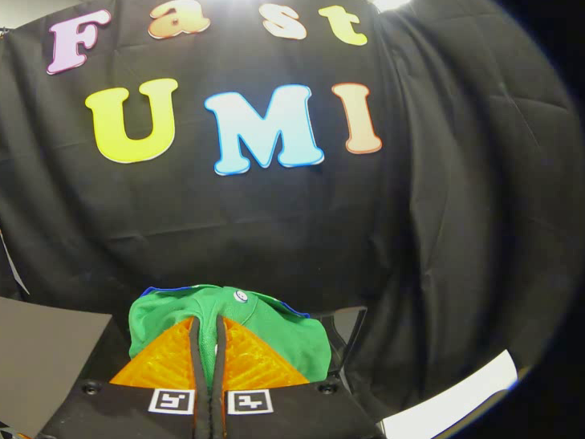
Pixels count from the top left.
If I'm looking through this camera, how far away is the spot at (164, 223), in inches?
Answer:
It's roughly 31.6in from the lens.
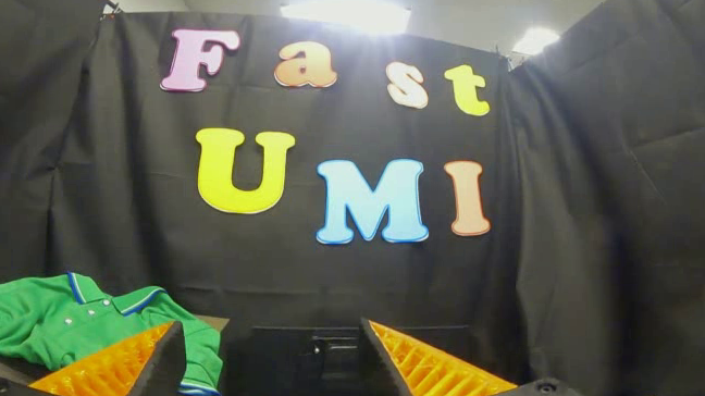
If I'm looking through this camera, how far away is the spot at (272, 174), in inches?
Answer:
It's roughly 45.1in from the lens.
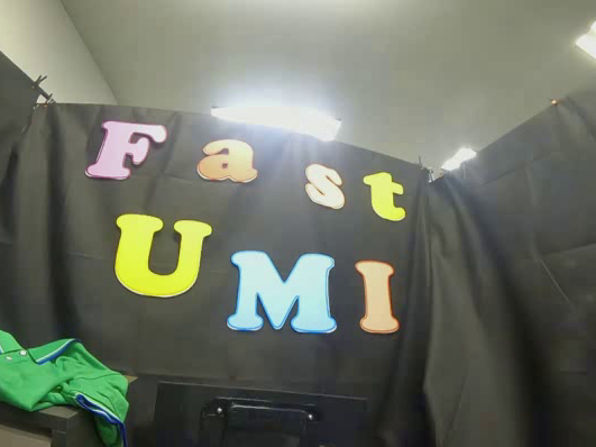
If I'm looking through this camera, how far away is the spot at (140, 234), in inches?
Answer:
It's roughly 46.8in from the lens.
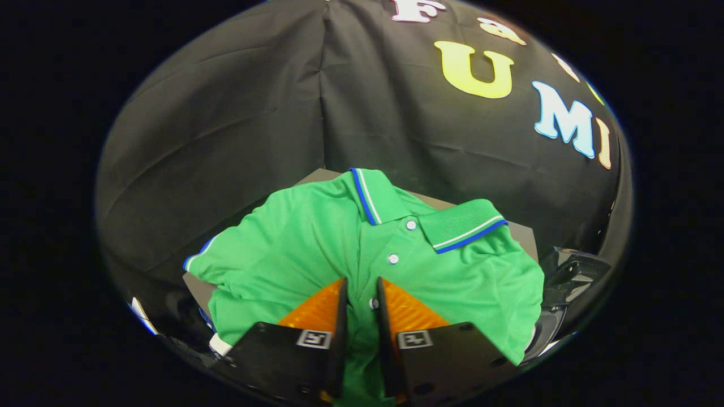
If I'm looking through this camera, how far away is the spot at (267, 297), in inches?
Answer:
It's roughly 5.0in from the lens.
